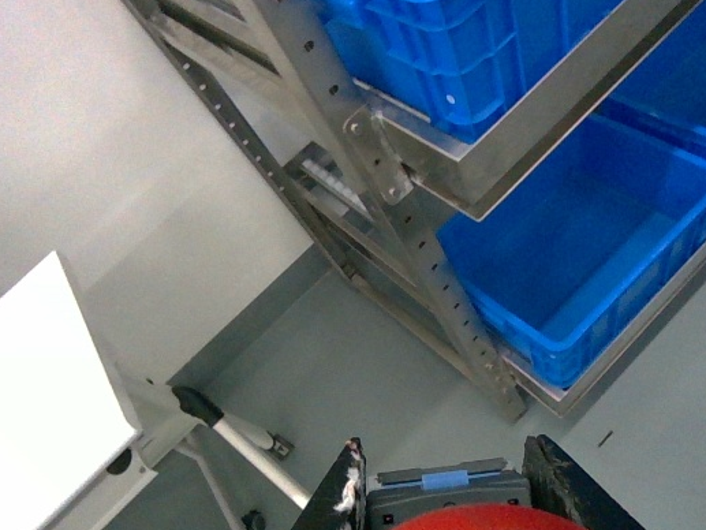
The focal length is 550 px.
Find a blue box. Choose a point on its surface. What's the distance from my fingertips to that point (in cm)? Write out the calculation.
Where the fingertips would meet: pixel (447, 459), depth ≈ 10.0 cm
Blue box: pixel (620, 247), depth ≈ 101.5 cm
Forward = object depth - fingertip depth = 101.5 - 10.0 = 91.5 cm
Right of the fingertips ≈ 39.8 cm
Down from the fingertips ≈ -18.3 cm
Total distance = √(forward² + right² + down²) = √(91.5² + 39.8² + (-18.3)²) = 101.4 cm
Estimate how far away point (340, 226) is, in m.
1.225
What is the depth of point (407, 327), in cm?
133.0
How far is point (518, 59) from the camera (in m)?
0.498
